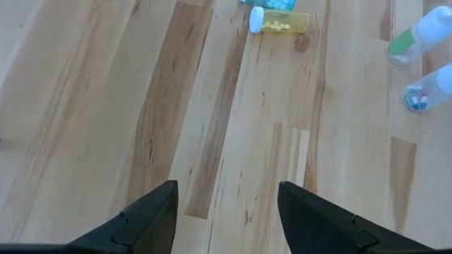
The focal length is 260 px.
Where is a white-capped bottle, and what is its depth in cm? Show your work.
Location: (439, 24)
Edges: (415, 24), (432, 47)
Apparent span = sqrt((432 - 415)**2 + (47 - 24)**2) = 29 px
Actual span ~ 3.0 cm
Depth = focal length * actual span / apparent span = 260 * 3.0 / 29 = 26.9 cm
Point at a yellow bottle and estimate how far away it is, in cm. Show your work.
Location: (269, 20)
Edges: (249, 19), (309, 19)
Apparent span = 309 - 249 = 60 px
Actual span ~ 6.8 cm
Depth = focal length * actual span / apparent span = 260 * 6.8 / 60 = 29.5 cm
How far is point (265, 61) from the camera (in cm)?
29.2
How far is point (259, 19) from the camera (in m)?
0.283
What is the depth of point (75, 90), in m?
0.257
